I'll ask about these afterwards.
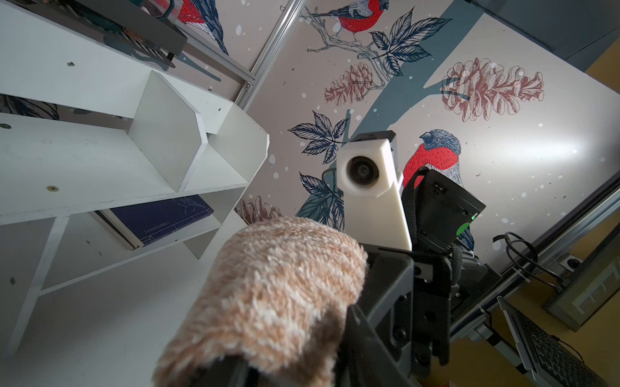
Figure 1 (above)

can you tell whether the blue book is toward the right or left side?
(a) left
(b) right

a

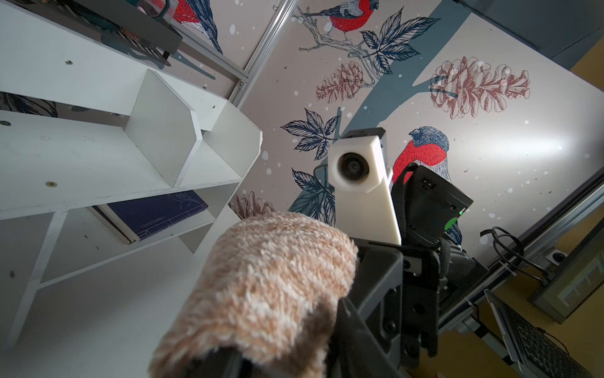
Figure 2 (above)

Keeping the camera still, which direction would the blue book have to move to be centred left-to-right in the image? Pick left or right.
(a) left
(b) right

b

